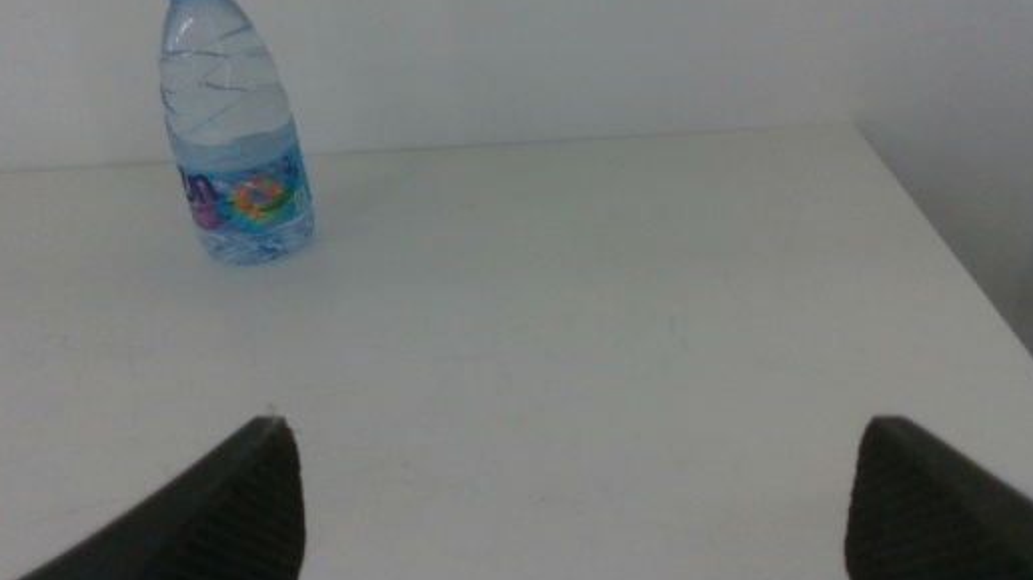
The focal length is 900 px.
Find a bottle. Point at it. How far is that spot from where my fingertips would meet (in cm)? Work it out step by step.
Where the fingertips would meet: at (571, 492), depth ≈ 11.9 cm
Bottle: at (229, 117), depth ≈ 47.7 cm
Ahead = object depth − fingertip depth = 47.7 − 11.9 = 35.8 cm
Right of the fingertips ≈ -15.8 cm
Down from the fingertips ≈ -10.1 cm
Total distance = √(ahead² + right² + down²) = √(35.8² + (-15.8)² + (-10.1)²) = 40.4 cm
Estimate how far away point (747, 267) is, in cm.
48.7
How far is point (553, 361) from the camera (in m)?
0.423
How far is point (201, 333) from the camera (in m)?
0.461
